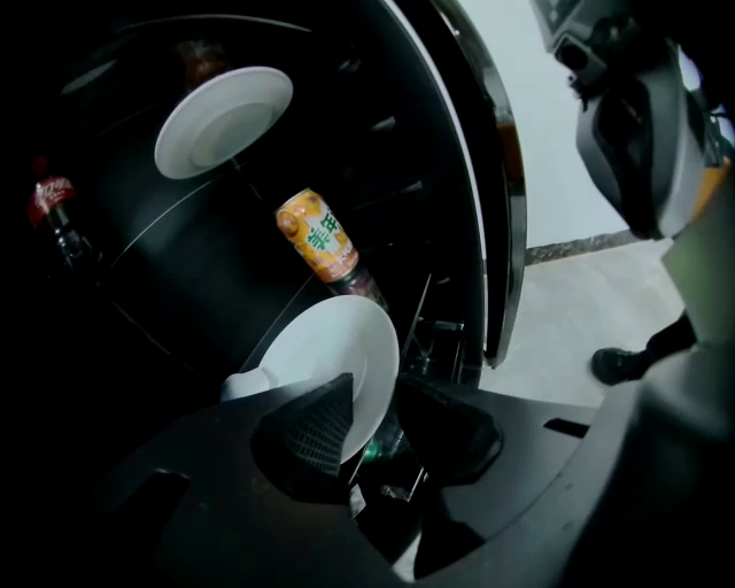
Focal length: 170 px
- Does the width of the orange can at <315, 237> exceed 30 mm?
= yes
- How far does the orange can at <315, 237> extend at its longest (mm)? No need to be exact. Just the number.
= 116
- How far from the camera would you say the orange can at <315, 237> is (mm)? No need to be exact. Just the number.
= 189
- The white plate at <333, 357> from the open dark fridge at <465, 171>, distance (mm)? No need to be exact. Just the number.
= 215
